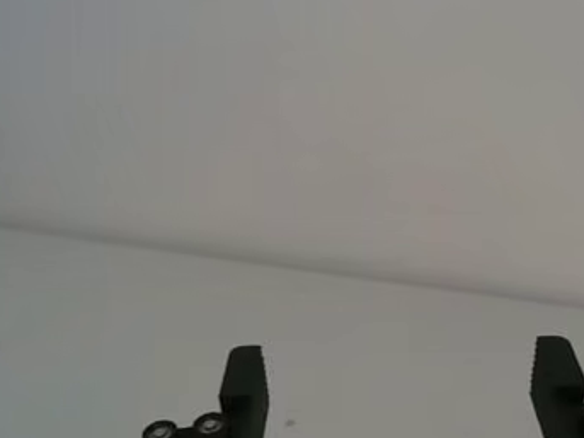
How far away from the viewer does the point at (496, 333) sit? 41.8 cm.
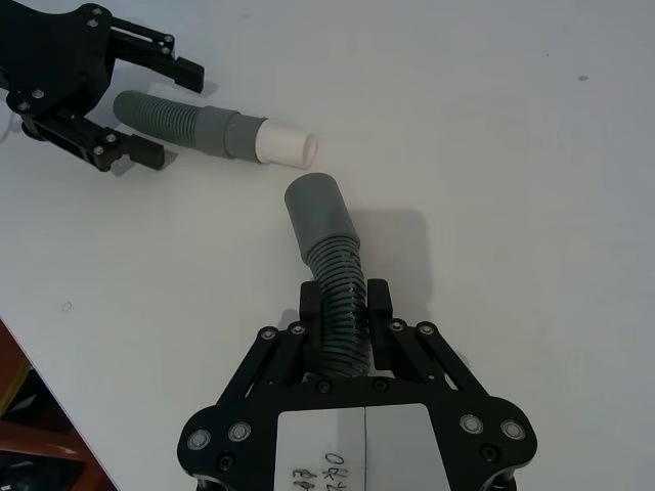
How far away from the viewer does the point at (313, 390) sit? 11.5 cm.
